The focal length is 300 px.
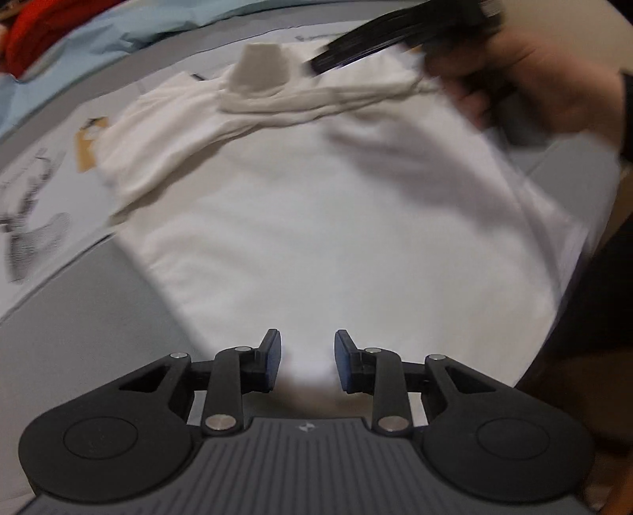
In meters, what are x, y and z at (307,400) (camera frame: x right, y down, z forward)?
(-0.001, 0.093, 0.189)

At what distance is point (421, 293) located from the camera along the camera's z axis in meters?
0.22

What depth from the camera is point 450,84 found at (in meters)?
0.18

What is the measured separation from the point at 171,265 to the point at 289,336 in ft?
0.36

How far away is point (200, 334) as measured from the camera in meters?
0.20

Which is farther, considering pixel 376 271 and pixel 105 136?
pixel 105 136

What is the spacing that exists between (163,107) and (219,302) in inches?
10.62

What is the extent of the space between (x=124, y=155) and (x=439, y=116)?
381 mm

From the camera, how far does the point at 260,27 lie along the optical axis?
0.41 metres

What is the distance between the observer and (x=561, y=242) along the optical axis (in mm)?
250

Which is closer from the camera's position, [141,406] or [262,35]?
[141,406]

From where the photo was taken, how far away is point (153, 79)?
12.98 inches

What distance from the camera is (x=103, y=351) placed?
18.8cm

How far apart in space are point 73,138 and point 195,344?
0.35m

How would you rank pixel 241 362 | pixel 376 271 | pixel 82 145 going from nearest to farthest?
1. pixel 241 362
2. pixel 376 271
3. pixel 82 145

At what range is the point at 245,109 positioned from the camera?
0.30 metres

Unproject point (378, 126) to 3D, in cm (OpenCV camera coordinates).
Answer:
(7.6, -15.3, 29.3)
